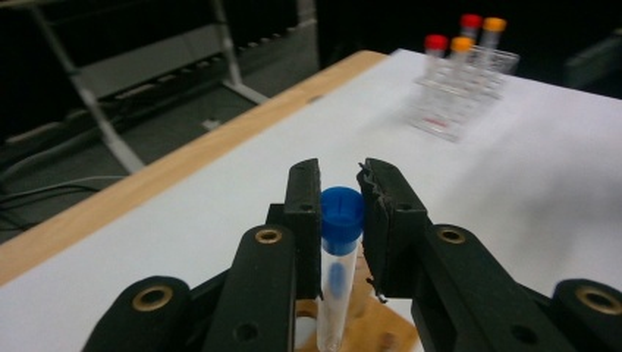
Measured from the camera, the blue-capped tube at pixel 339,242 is 9.2 centimeters away.
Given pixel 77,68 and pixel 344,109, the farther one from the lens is pixel 77,68.
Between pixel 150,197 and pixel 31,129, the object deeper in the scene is pixel 31,129.
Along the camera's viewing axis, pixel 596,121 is 45.3 centimeters out.
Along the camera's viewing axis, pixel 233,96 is 187.6 centimeters out.
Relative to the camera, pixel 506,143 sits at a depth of 43.3 centimeters.
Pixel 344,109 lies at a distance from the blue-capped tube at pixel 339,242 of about 45.8 centimeters.
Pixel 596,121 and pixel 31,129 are 229.7 centimeters apart.
